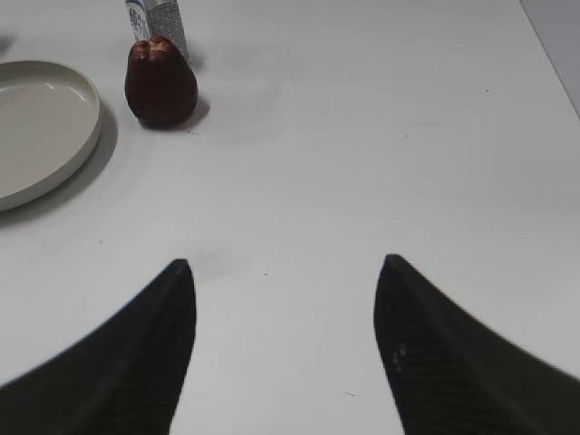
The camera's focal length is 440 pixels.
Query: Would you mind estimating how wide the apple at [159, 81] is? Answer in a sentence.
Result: That'd be about 6.4cm.
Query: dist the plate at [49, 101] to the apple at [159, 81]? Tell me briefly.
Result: approx 14.4cm
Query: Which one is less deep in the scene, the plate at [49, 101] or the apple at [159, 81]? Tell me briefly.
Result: The apple.
